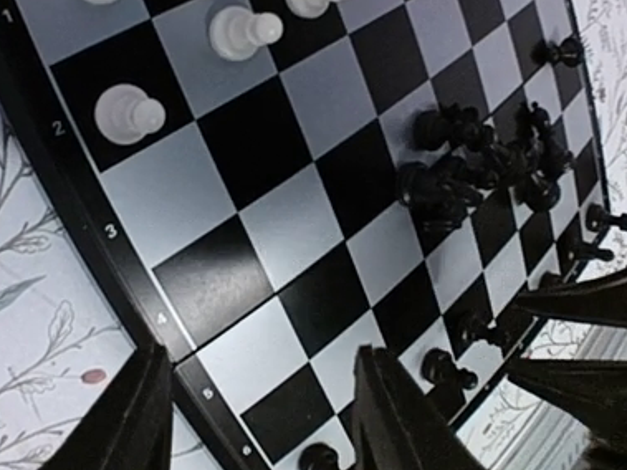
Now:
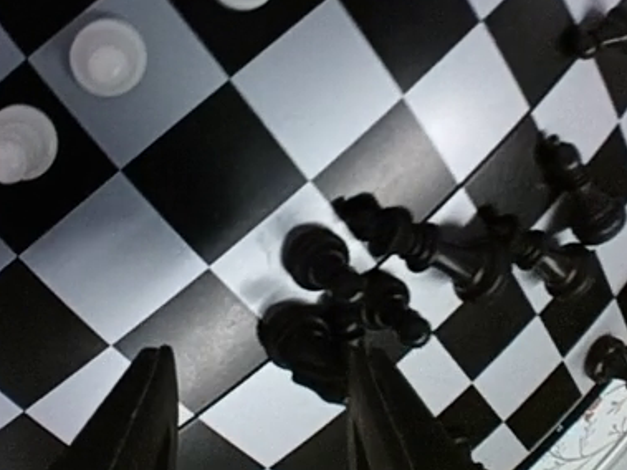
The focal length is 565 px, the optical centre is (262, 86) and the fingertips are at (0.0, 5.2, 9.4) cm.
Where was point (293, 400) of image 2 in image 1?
[396, 243]
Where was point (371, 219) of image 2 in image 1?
[459, 110]
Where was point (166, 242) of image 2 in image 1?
[360, 91]
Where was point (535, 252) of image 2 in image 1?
[529, 167]
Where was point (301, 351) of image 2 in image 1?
[432, 179]
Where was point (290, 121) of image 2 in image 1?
[425, 38]
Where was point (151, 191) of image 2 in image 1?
[360, 53]
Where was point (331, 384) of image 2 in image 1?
[439, 204]
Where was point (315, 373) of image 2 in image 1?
[430, 197]
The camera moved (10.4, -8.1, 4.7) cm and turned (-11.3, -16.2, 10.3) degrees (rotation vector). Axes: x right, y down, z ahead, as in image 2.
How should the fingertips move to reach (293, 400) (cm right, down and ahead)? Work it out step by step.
In image 1: (396, 243)
Lens distortion: too large to triangulate
Estimated depth ≈ 13.9 cm
Right of the camera ≈ 0.9 cm
Down from the camera ≈ 8.6 cm
Offset = (right, down, depth) - fingertips = (0.9, 8.6, 13.9) - (0.0, 5.2, 9.4) = (0.9, 3.4, 4.5) cm
Between the fingers? no
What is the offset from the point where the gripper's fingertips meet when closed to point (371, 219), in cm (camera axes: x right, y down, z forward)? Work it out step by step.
In image 1: (459, 110)
Lens distortion: small
Corrected for the turn = (459, 110) rotated by (11.3, 16.2, -10.3) degrees = (660, -66)
Disparity in x = 660 - 371 = 289 px
Pixels from centre = 660 - 262 = 398 px
Depth = (focal length × move right - pixels from centre × move ahead) / disparity = (565 × 10.4 - 398 × 4.7) / 289 = (5876 - 1870.6) / 289 = 4005.4 / 289 = 13.9 cm
Right of the camera ≈ 2.8 cm
Down from the camera ≈ 3.4 cm
Offset = (right, down, depth) - fingertips = (2.8, 3.4, 13.9) - (0.0, 5.2, 9.4) = (2.8, -1.8, 4.5) cm
Between the fingers? no
